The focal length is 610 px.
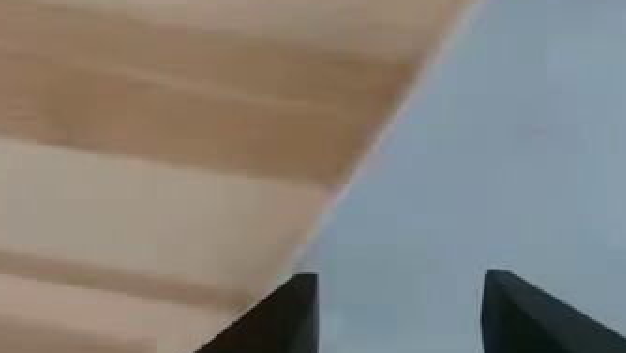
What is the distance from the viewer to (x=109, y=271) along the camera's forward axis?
190 millimetres

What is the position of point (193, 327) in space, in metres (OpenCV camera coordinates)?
(-0.038, 0.049, 0.196)

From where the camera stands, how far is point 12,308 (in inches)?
7.89

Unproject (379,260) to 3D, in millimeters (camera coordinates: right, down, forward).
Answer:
(20, 25, 178)

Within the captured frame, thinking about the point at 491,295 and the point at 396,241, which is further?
the point at 396,241

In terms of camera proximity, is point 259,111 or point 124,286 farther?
point 124,286

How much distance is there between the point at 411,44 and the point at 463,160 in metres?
0.035

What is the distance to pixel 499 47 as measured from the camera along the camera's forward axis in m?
0.149

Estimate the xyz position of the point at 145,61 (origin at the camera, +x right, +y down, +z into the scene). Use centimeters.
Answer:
(-4.4, -3.0, 16.1)

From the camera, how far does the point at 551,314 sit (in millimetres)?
83

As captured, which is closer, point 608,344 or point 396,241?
point 608,344

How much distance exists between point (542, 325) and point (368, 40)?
93 millimetres

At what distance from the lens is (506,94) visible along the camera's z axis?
0.505ft

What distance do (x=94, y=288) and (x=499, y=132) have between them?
0.132m

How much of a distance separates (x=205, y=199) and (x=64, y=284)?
5.8 cm

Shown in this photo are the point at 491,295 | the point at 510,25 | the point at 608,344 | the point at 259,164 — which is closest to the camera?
the point at 608,344

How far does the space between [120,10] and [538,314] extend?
0.125 metres

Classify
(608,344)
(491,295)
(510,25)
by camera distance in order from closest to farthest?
(608,344) → (491,295) → (510,25)

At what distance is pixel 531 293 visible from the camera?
0.092 meters

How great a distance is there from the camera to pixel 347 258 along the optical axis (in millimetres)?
179

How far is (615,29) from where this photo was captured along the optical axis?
0.144 m

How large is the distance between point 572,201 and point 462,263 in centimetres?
3.5

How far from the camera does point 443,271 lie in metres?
0.177
